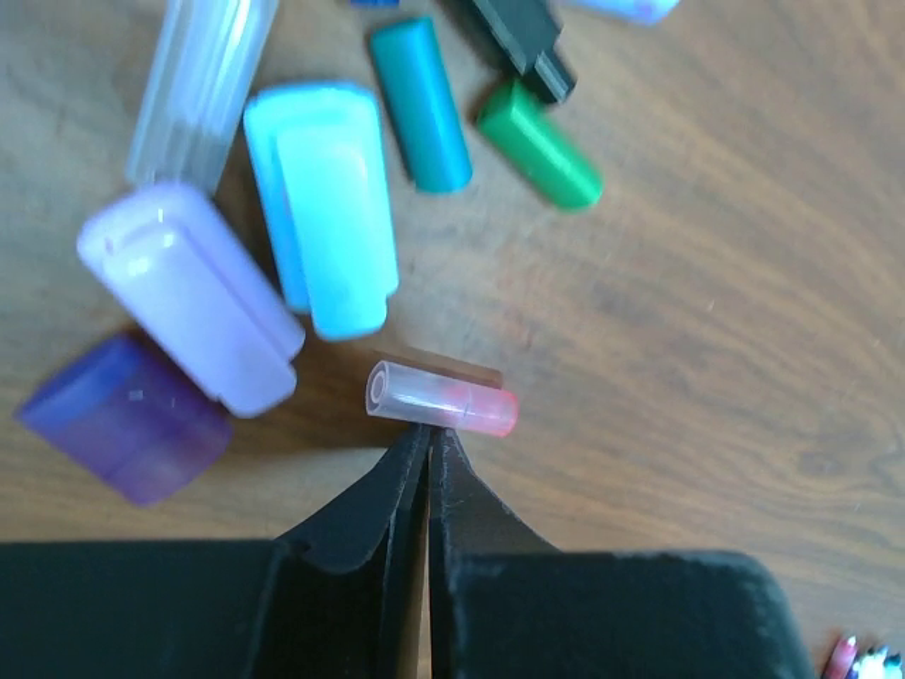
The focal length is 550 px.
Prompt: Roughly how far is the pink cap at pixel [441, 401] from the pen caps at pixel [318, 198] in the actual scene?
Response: 5.9 cm

